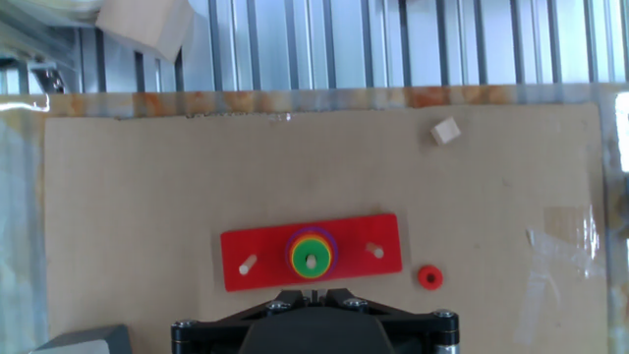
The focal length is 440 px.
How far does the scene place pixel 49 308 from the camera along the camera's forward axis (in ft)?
1.491

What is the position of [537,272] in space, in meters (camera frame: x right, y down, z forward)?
(0.228, 0.093, 0.464)

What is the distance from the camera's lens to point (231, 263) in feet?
1.462

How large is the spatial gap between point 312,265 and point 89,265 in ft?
0.780

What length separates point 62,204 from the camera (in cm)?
45.4

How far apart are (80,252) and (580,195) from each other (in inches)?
20.49

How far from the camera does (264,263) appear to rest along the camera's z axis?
1.463 feet

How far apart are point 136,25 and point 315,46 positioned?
176mm

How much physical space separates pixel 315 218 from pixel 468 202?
0.160 m

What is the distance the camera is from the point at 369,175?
462mm

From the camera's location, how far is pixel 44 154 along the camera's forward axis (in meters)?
0.457

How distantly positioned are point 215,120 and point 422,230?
243 mm

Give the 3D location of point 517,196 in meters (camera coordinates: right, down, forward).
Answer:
(0.208, 0.014, 0.465)

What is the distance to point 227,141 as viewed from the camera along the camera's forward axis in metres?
0.460

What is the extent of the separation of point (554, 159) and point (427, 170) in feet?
0.441

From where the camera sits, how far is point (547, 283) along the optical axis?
0.464m

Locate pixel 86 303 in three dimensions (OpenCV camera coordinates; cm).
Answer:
(-23.6, 12.2, 45.4)

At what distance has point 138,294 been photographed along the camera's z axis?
0.455 m
